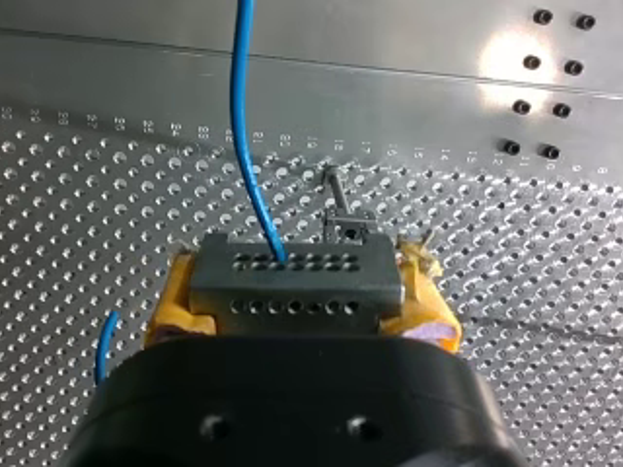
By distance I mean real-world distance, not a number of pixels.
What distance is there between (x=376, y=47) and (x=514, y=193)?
162 millimetres

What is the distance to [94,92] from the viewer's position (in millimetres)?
438

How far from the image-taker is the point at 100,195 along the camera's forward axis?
1.529 feet

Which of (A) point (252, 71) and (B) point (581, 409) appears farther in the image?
(B) point (581, 409)

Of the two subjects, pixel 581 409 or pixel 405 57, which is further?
pixel 581 409

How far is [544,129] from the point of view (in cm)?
45.9

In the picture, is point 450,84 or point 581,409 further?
point 581,409

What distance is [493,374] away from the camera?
1.768ft

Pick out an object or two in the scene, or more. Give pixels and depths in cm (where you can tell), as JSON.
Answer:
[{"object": "thin blue cable", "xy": [242, 125]}, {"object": "perforated metal counter", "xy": [30, 195], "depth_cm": 46.4}, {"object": "grey rectangular connector block", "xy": [293, 263]}]

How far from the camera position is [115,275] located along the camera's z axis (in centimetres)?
49.0

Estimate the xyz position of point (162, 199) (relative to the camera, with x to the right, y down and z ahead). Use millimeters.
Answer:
(-121, -28, 473)

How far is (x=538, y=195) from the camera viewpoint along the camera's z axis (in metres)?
0.48

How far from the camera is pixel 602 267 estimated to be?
503mm

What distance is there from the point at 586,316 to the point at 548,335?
3.7cm

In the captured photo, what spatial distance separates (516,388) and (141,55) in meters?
0.43

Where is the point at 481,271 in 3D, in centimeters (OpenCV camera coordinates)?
(14.4, 3.2, 50.1)

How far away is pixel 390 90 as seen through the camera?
0.45 metres

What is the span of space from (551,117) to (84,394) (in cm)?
46.3
